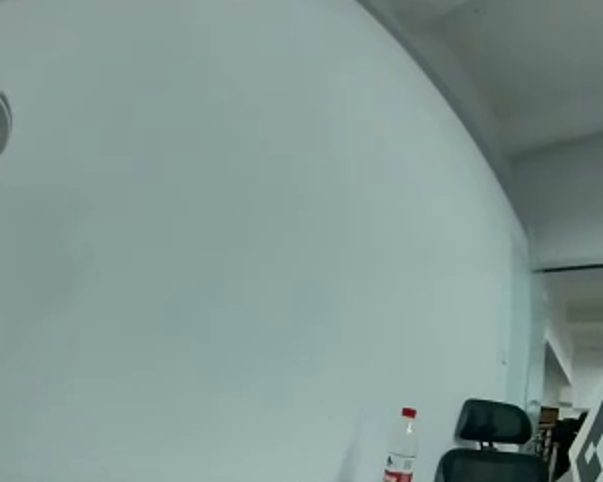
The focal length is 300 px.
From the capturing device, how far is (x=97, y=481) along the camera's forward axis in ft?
0.922

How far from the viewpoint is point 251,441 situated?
0.444 m

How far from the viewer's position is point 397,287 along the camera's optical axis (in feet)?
2.674

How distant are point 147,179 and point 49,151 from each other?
15.5cm

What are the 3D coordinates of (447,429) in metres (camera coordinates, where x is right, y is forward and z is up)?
(0.545, 0.878, -0.642)

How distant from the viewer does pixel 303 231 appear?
643mm

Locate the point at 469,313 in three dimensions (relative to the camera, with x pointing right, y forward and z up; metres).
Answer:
(0.689, 1.126, -0.259)

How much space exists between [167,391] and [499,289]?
1.642 m

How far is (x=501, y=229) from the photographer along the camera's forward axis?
1649 mm

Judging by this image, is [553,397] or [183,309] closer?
[183,309]

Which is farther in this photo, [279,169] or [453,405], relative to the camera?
[453,405]

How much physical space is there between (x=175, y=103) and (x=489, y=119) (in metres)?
2.796

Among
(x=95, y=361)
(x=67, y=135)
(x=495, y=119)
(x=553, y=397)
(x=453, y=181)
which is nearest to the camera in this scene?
(x=95, y=361)

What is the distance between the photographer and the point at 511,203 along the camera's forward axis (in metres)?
1.992

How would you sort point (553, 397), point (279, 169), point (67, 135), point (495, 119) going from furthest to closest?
point (553, 397) → point (495, 119) → point (279, 169) → point (67, 135)

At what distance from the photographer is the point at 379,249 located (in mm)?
798

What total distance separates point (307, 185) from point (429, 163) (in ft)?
2.161

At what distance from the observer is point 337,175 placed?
2.496 ft

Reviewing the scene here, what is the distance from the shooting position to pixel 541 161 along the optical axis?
2.609m

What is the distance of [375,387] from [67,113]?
0.834 meters

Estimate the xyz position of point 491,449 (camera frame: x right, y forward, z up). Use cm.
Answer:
(81.8, 92.7, -80.0)

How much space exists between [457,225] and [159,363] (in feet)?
3.869
